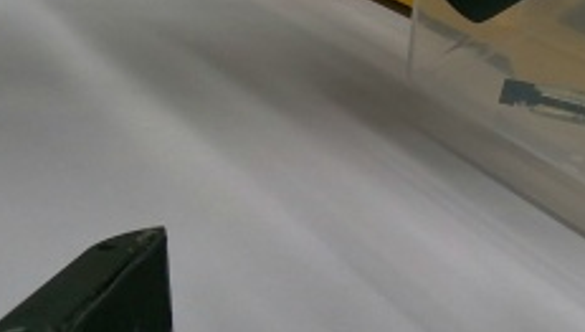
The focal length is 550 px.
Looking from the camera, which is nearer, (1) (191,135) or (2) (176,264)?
(2) (176,264)

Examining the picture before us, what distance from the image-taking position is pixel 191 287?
165 millimetres

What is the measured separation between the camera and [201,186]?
19.7 centimetres

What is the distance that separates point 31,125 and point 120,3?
10.5 centimetres

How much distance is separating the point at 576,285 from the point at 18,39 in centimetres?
26.8

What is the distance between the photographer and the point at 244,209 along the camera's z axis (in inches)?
7.40

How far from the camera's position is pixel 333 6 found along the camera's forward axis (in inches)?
11.63

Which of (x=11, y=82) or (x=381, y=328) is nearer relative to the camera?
(x=381, y=328)

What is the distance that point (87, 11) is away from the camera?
30.3 cm

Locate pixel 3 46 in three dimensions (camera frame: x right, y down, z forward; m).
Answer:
(-0.136, -0.056, 0.278)

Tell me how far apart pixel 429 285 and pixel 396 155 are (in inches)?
2.33

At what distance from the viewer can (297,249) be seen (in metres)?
0.173

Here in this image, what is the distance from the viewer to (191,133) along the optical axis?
8.67 inches

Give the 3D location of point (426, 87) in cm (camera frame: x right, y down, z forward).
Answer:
(5.7, -3.3, 23.2)

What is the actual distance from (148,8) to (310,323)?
210mm

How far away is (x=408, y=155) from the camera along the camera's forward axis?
0.666ft

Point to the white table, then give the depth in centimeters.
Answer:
[59, 100], 24.2 centimeters

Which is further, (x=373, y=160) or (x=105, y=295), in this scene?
(x=373, y=160)
